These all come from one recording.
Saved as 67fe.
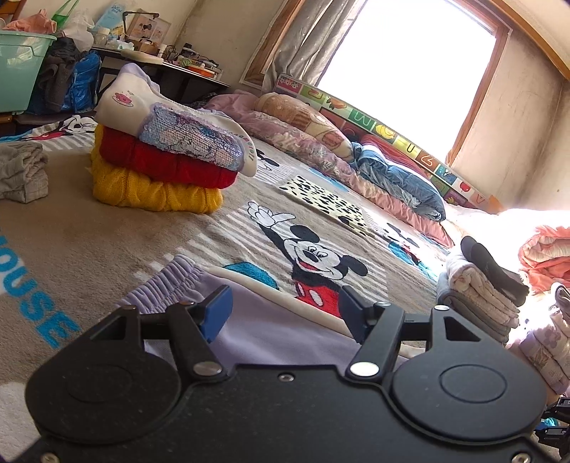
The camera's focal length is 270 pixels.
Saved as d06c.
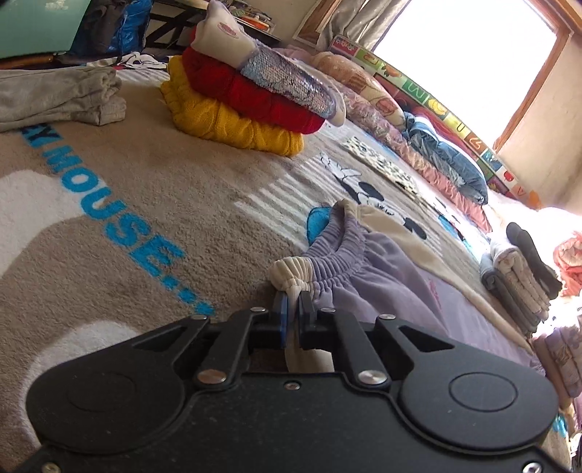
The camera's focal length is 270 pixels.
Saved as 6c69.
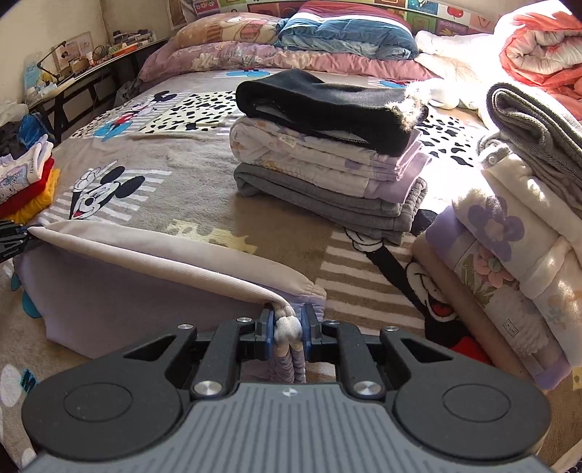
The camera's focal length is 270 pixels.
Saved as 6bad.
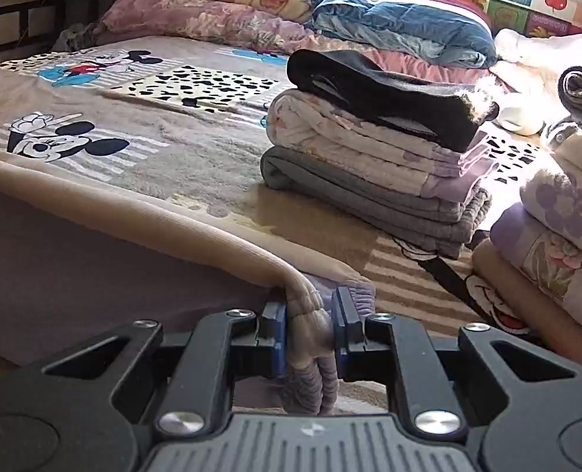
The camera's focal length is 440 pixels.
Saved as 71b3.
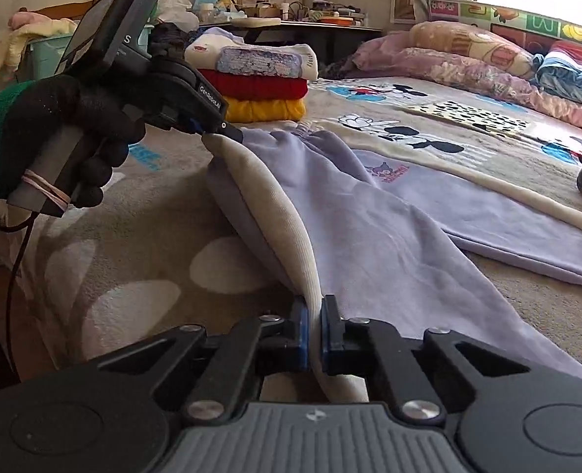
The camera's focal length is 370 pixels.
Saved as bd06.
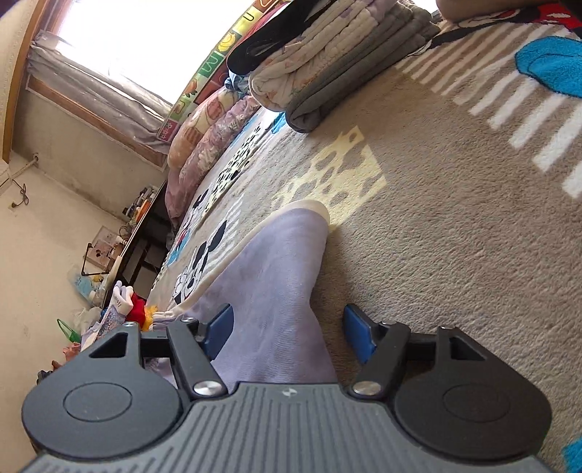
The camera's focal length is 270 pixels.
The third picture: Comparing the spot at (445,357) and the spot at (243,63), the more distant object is the spot at (243,63).
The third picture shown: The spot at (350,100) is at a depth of 26.7 centimetres.
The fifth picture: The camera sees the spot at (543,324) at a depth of 20.7 centimetres.
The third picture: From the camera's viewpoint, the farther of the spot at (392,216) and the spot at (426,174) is the spot at (426,174).
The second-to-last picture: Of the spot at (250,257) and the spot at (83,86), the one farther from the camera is the spot at (250,257).
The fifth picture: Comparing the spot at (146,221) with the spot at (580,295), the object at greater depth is the spot at (146,221).
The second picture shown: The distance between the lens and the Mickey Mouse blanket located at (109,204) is 15.4 centimetres.
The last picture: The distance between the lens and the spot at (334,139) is 28.0 centimetres.
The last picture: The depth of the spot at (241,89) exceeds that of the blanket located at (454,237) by 90.3 centimetres.
